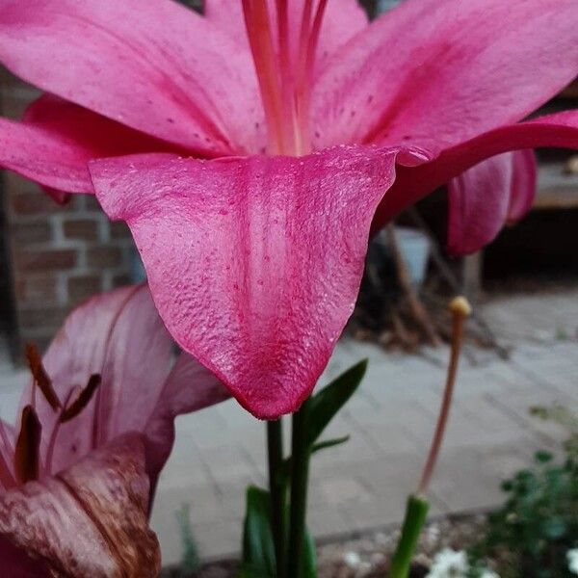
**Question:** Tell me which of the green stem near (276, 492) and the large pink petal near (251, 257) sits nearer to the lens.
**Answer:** The large pink petal.

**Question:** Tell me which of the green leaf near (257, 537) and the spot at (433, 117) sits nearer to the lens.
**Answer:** The spot at (433, 117).

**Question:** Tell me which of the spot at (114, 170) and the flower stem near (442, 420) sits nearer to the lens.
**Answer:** The spot at (114, 170).

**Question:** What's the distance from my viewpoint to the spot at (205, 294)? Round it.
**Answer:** Roughly 22 cm.

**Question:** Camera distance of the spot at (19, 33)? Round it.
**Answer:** Roughly 26 cm.

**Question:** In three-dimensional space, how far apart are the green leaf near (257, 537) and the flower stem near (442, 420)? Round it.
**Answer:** Roughly 6 cm.

